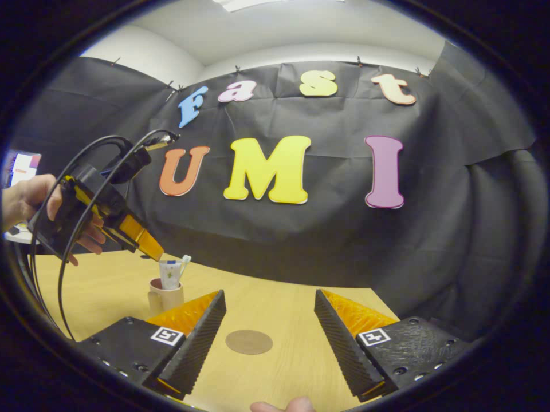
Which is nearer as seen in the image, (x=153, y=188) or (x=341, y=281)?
(x=341, y=281)

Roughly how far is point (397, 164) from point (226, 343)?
31.60 inches

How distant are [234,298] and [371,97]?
43.64 inches

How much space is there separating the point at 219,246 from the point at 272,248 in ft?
0.775

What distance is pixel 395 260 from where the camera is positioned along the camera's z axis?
0.542 meters

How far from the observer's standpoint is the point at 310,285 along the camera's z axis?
2.119 ft

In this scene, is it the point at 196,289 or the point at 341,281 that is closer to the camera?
the point at 196,289

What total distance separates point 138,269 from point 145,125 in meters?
1.235

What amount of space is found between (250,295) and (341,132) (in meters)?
0.776

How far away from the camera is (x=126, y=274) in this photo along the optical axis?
0.463 m

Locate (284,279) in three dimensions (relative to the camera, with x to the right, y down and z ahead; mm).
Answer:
(38, 332, 675)

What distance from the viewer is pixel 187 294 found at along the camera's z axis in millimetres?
459

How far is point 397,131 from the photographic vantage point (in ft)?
1.869

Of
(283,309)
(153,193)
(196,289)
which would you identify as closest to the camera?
(283,309)

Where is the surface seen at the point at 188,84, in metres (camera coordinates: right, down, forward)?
(-0.752, -1.211, 1.119)

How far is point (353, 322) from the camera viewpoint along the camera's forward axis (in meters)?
0.082

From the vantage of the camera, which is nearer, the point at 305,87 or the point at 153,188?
the point at 305,87

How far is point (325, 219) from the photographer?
0.632 metres

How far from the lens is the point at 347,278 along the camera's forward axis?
610 mm

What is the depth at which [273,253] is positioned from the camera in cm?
68.6

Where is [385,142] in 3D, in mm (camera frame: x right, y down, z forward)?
(428, -285, 578)

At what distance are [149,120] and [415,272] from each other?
6.426ft

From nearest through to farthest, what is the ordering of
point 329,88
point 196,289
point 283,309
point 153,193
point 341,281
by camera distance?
point 283,309 → point 196,289 → point 341,281 → point 329,88 → point 153,193
